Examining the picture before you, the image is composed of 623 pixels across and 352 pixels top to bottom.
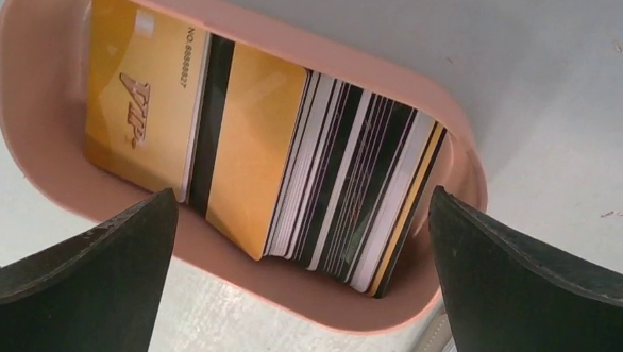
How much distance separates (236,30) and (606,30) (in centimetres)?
12.6

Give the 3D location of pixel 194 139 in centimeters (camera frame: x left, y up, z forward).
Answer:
(4.9, 1.5, 19.0)

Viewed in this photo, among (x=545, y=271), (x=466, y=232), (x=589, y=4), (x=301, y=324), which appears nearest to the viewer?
(x=545, y=271)

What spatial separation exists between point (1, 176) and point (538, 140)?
283mm

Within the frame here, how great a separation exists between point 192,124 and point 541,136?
0.137 meters

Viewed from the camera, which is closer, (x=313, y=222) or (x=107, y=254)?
(x=107, y=254)

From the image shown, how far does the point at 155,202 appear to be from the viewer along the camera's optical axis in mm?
131

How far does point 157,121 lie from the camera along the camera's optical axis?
19.2 centimetres

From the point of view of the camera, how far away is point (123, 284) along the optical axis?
107 mm

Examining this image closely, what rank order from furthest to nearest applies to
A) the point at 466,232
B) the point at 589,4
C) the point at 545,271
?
the point at 589,4 > the point at 466,232 > the point at 545,271

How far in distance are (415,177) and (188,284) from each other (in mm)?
154

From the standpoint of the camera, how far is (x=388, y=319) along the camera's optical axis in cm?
18.0

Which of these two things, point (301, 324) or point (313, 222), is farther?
point (301, 324)

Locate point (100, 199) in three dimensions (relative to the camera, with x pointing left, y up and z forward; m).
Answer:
(0.095, -0.010, 0.206)

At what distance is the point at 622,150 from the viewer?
0.169 m

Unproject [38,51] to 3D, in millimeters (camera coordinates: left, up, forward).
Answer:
(113, 51, 184)

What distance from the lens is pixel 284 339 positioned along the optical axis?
258mm

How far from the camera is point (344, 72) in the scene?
142mm

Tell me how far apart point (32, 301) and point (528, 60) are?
16.6 cm

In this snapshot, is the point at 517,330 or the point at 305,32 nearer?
the point at 517,330

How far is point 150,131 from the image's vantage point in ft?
0.643

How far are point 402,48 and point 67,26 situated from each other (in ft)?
0.457

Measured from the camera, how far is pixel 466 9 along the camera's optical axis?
162mm
